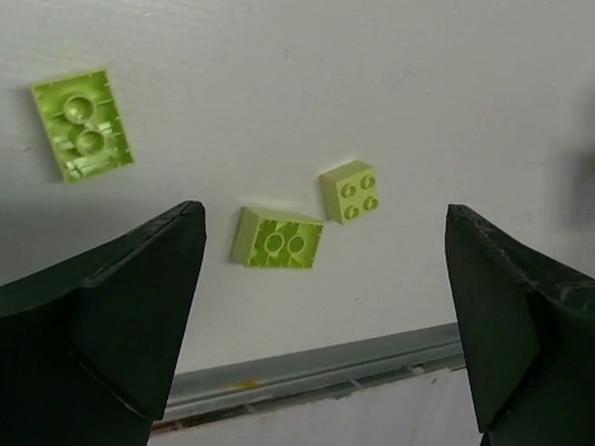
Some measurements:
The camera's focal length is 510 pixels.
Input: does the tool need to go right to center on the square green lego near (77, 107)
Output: No.
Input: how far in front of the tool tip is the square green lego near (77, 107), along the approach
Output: I'd say 7.6 cm.
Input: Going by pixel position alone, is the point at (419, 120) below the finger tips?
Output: No.
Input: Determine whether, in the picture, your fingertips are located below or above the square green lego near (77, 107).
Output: In the picture, the fingertips are below the square green lego near (77, 107).
